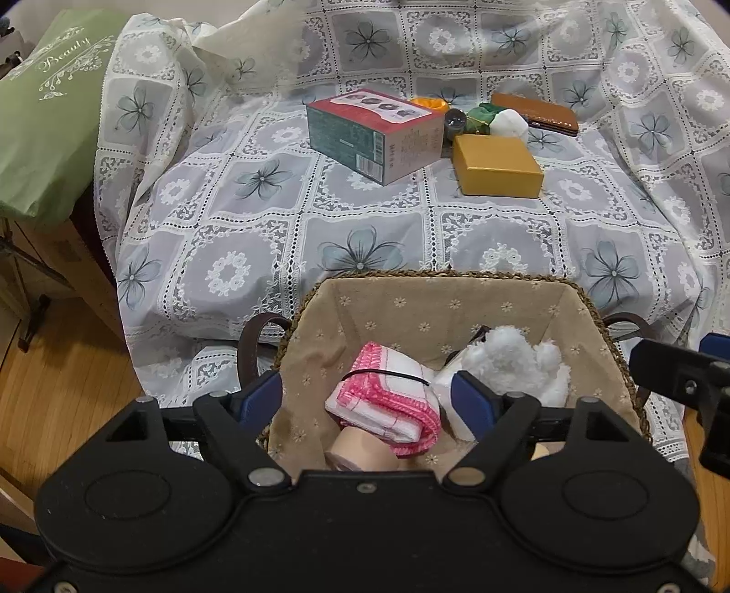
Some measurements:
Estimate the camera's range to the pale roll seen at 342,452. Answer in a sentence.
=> The z-distance from the camera to the pale roll seen at 342,452 is 213 millimeters.
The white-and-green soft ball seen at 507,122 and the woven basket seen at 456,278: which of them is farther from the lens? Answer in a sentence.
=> Measured from the camera, the farther of the white-and-green soft ball seen at 507,122 and the woven basket seen at 456,278 is the white-and-green soft ball.
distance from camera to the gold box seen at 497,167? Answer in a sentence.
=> The gold box seen at 497,167 appears at a camera distance of 314 millimeters.
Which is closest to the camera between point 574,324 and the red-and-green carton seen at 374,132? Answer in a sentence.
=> Of the two, point 574,324 and the red-and-green carton seen at 374,132, the one nearest the camera is point 574,324.
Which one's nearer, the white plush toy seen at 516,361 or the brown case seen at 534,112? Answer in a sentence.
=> The white plush toy seen at 516,361 and the brown case seen at 534,112 differ in depth, and the closer of them is the white plush toy.
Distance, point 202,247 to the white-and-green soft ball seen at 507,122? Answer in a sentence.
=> From point 202,247 to the white-and-green soft ball seen at 507,122 it is 382 millimeters.
